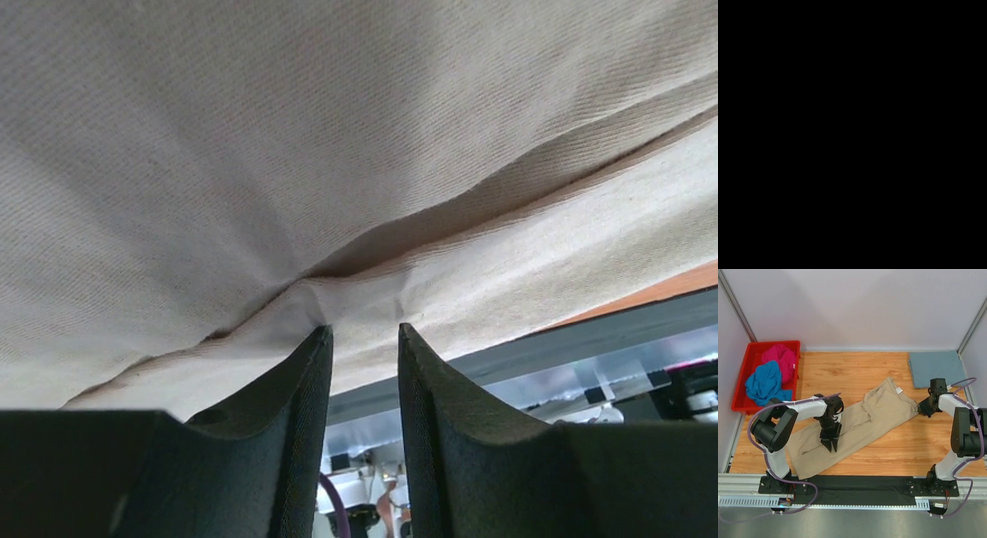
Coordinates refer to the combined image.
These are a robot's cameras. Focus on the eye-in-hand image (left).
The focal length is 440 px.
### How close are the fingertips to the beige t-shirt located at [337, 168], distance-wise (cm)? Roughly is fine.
I'd put it at 8 centimetres.

